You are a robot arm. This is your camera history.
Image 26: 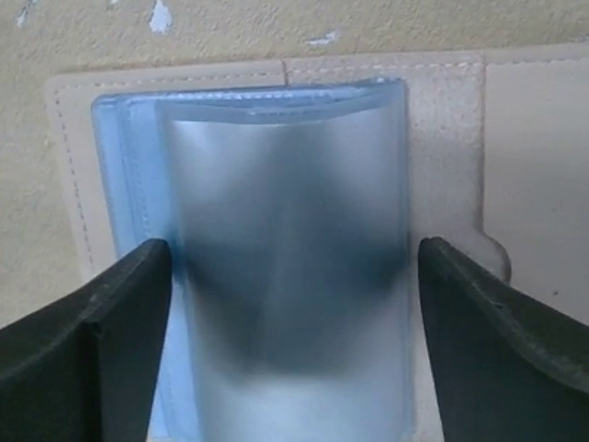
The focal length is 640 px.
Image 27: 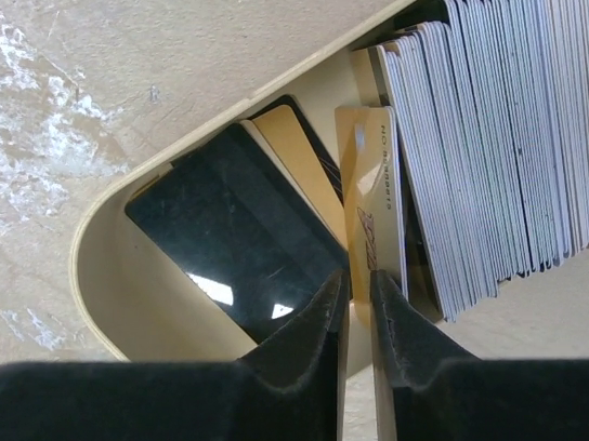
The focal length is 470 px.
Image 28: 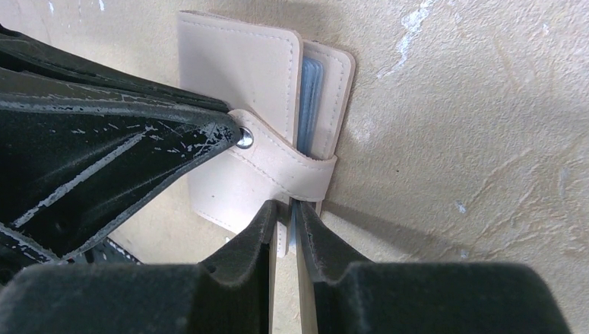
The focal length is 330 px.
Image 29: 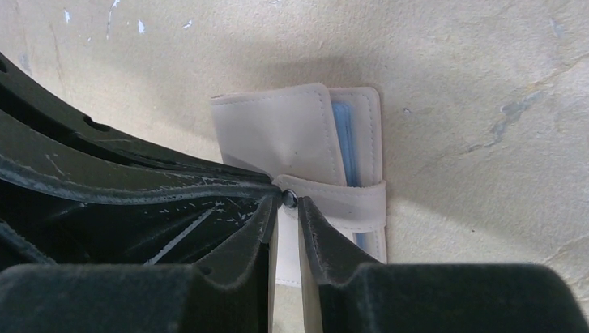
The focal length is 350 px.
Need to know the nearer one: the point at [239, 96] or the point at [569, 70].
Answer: The point at [569, 70] is closest.
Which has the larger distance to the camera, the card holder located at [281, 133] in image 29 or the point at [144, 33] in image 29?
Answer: It would be the point at [144, 33] in image 29.
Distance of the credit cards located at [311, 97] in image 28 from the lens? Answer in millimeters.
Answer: Depth: 128 mm.
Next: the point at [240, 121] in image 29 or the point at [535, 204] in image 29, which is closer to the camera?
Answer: It looks like the point at [535, 204] in image 29 is nearer.
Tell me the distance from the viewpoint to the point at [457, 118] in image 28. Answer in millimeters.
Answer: 107 mm, roughly.
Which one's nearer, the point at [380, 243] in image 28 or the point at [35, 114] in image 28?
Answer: The point at [35, 114] in image 28 is closest.
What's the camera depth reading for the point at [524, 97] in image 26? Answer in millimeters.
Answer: Depth: 137 mm.
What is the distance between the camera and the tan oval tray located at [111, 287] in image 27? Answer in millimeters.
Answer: 170 mm from the camera.
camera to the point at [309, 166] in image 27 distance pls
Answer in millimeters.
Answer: 182 mm from the camera.
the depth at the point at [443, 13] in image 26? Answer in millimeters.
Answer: The camera is 132 mm from the point at [443, 13] in image 26.
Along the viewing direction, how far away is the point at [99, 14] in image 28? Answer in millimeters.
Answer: 203 mm or so.
